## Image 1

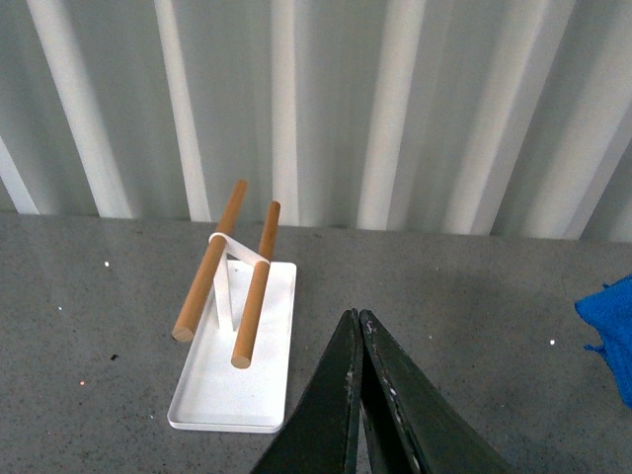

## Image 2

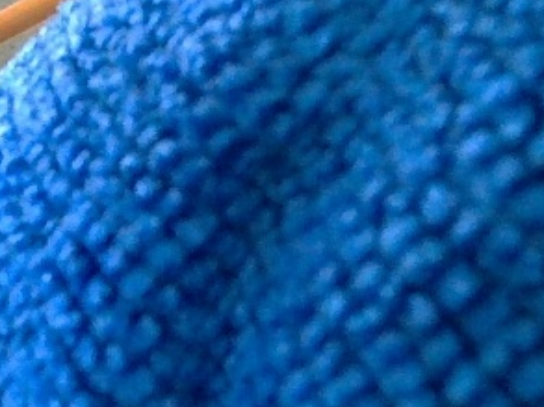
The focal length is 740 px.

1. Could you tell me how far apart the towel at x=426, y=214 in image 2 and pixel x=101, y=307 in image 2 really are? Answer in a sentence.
The vector from the towel at x=426, y=214 in image 2 to pixel x=101, y=307 in image 2 has a length of 28 mm.
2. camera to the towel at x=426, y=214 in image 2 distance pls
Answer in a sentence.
The z-distance from the camera to the towel at x=426, y=214 in image 2 is 53 mm.
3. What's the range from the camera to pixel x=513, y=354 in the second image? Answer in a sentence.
Pixel x=513, y=354 in the second image is at a depth of 49 mm.
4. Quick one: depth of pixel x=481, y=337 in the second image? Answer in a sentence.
Pixel x=481, y=337 in the second image sits 50 mm from the camera.
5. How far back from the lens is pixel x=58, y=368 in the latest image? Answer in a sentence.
The estimated depth of pixel x=58, y=368 in the latest image from the camera is 62 mm.
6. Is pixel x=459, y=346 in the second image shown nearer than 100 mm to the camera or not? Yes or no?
Yes
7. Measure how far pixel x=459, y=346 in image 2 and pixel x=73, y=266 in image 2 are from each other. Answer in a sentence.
The actual distance between pixel x=459, y=346 in image 2 and pixel x=73, y=266 in image 2 is close to 33 mm.
